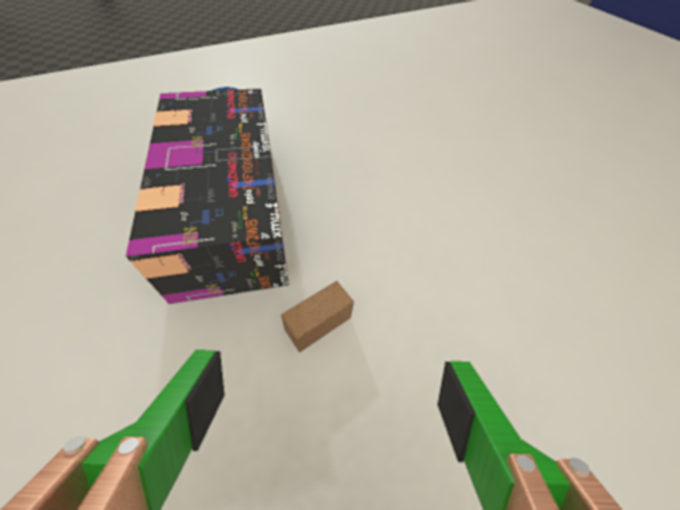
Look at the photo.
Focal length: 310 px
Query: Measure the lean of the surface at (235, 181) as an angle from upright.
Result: Approximately 90°
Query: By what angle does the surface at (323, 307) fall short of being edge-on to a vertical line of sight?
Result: Approximately 90°
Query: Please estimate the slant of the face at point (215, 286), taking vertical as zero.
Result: Approximately 0°
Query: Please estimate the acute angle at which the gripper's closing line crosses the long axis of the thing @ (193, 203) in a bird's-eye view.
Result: Approximately 76°
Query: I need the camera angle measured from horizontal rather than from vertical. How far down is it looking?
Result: Approximately 55°
